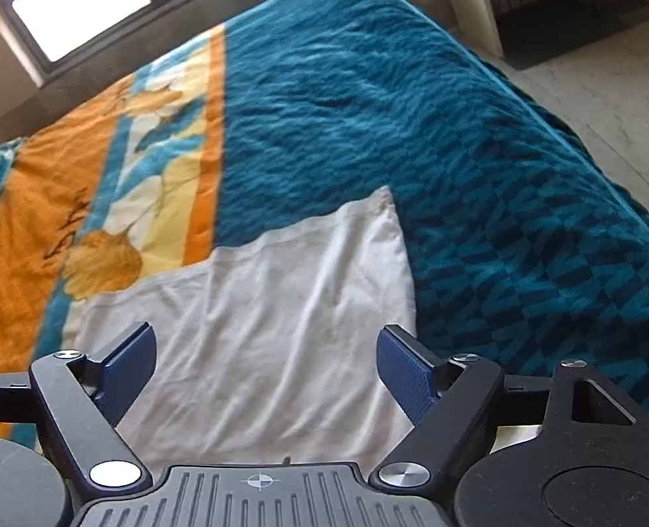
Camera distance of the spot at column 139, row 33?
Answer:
Looking through the camera, the spot at column 139, row 33 is about 182.1 centimeters away.
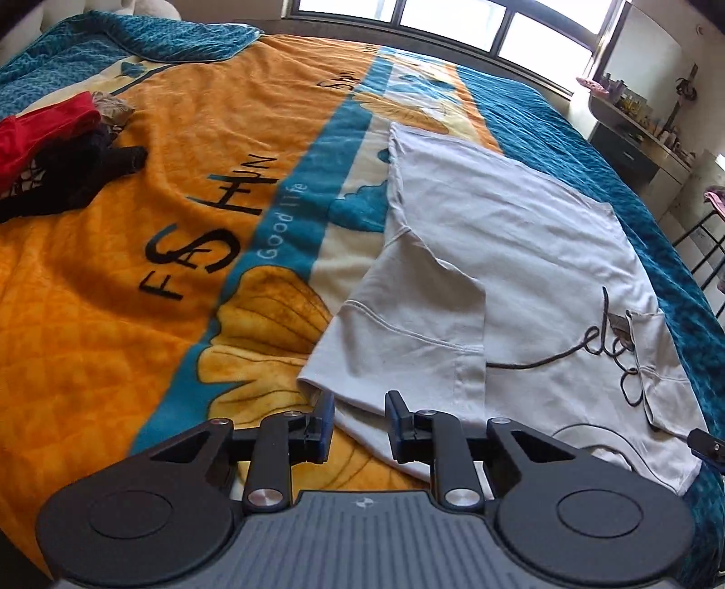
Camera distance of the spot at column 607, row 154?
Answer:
Looking through the camera, the spot at column 607, row 154 is about 141.4 centimeters away.
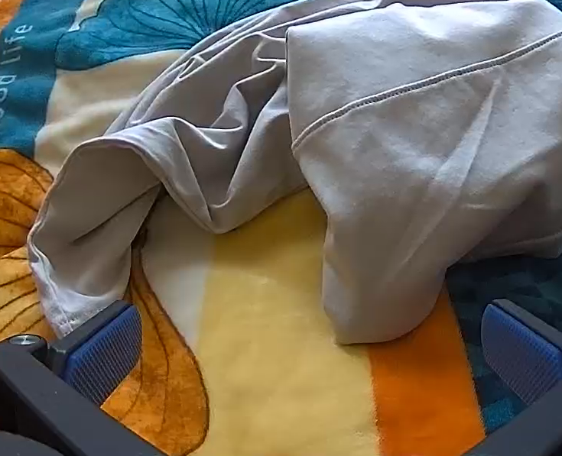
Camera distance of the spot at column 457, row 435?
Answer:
Looking through the camera, the spot at column 457, row 435 is about 20.6 centimeters away.
